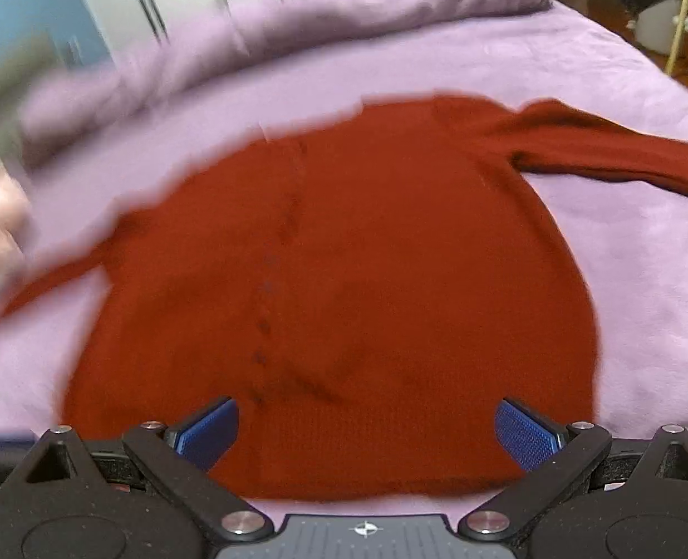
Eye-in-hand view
Estimate the camera's range to the surface at x=29, y=143. Answer in metres. Digits only.
0.979
If you measured straight from the surface at x=320, y=474 to the surface at x=575, y=189 with a ruler, what would you get, in metres? Digits only.
0.358
Distance of the surface at x=268, y=6 from the lens, in metres? Digits only.
0.844
How far off is the surface at x=467, y=279 from the surface at x=29, y=143, in metres? Digits only.
1.351
the surface at x=514, y=349 or the surface at x=467, y=279 nearer to camera
surface at x=514, y=349
From the camera's point of view, is the surface at x=500, y=137 or the surface at x=575, y=189 farther away?
surface at x=500, y=137
